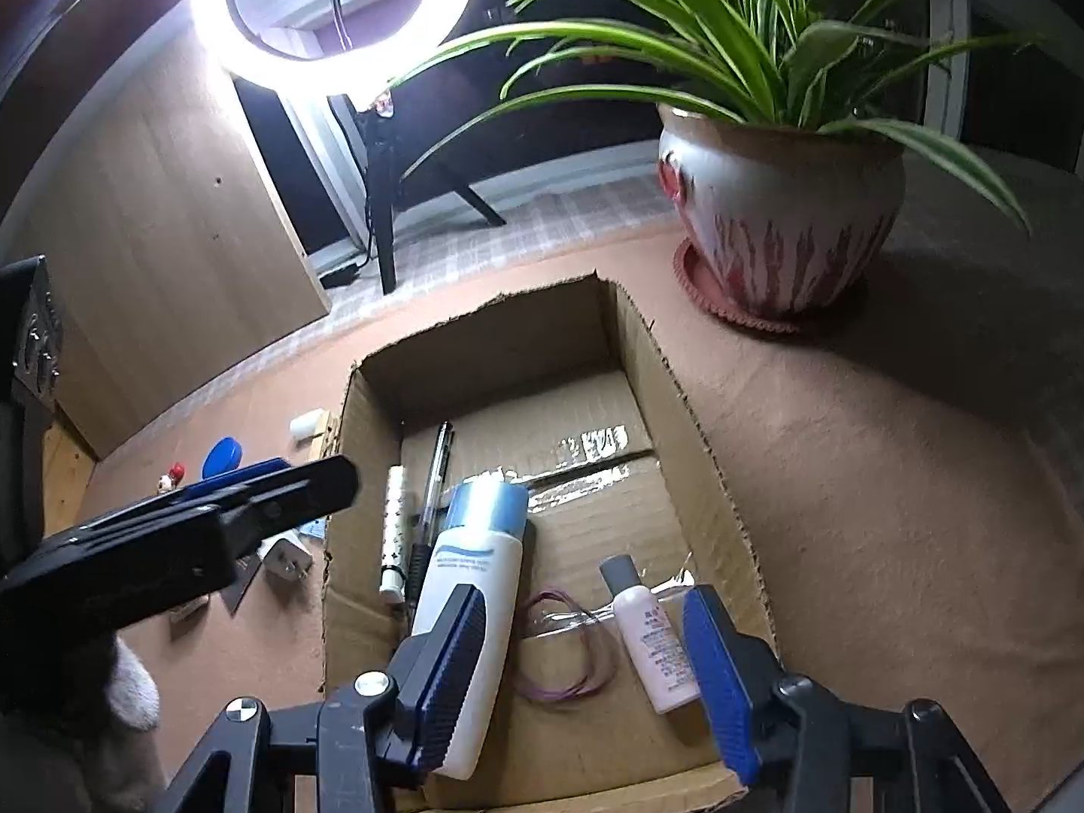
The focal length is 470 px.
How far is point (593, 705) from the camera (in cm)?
18.7
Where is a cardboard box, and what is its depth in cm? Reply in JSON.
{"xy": [557, 389], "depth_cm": 28.6}
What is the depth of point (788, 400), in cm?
25.6
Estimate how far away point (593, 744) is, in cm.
17.8
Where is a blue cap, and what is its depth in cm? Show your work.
Location: (486, 501)
Edges: (451, 499), (527, 511)
Size in pixels = sqrt((527 - 451)**2 + (511 - 499)**2) = 77 px
True size ~ 4.0 cm
Distance = focal length * true size / size in pixels = 470 * 4.0 / 77 = 24.4 cm
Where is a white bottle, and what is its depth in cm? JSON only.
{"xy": [657, 654], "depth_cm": 17.3}
